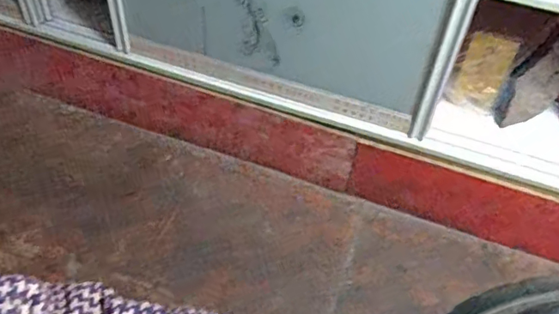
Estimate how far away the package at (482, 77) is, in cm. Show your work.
Opposite edges: (496, 33), (465, 107)
True size ≈ 19.5 cm
Apparent size = √((496 − 465)² + (107 − 33)²) = 80 px
Focal length ≈ 530 px
Depth = focal length × true size ÷ apparent size = 530 × 19.5 ÷ 80 = 129.2 cm
